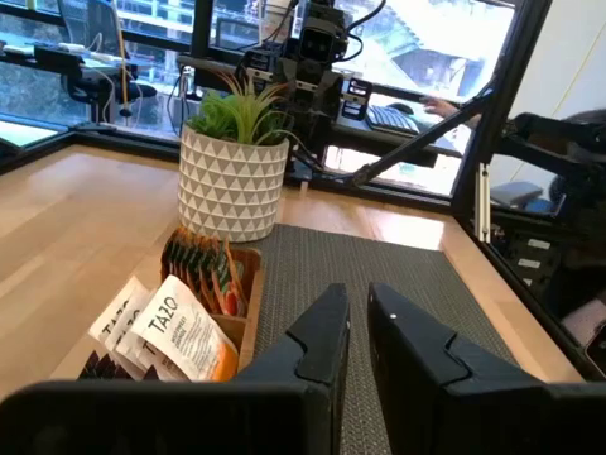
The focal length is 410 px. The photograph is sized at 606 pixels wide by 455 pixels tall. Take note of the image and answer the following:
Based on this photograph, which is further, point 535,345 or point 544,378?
point 535,345

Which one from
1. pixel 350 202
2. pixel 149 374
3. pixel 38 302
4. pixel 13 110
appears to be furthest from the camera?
pixel 13 110

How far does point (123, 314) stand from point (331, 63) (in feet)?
1.554

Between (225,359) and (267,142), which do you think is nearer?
(225,359)

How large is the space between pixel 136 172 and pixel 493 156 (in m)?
0.668

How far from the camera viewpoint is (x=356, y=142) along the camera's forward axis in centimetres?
116.0

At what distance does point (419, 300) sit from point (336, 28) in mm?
413

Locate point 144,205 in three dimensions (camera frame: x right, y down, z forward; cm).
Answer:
(-22.9, -3.2, 60.2)

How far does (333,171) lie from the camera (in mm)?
853

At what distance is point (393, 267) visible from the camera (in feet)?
1.842

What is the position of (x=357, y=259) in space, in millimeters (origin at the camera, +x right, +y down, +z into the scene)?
(76, 44, 561)

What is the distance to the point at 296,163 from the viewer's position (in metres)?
0.832

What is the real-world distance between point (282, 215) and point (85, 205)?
0.913 ft

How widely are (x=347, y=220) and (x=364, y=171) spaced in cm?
14.2

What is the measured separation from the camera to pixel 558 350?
1.469 feet

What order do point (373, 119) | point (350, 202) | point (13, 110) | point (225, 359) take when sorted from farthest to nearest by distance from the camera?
point (13, 110), point (373, 119), point (350, 202), point (225, 359)

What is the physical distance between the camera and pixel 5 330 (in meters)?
0.332

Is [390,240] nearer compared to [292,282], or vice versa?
[292,282]

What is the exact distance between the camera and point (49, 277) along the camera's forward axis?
40.6 cm

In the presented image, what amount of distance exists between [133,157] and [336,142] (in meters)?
0.566

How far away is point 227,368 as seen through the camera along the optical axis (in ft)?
0.903

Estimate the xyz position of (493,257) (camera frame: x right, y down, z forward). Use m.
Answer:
(0.318, 0.049, 0.666)

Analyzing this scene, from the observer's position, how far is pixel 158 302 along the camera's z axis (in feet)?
0.844
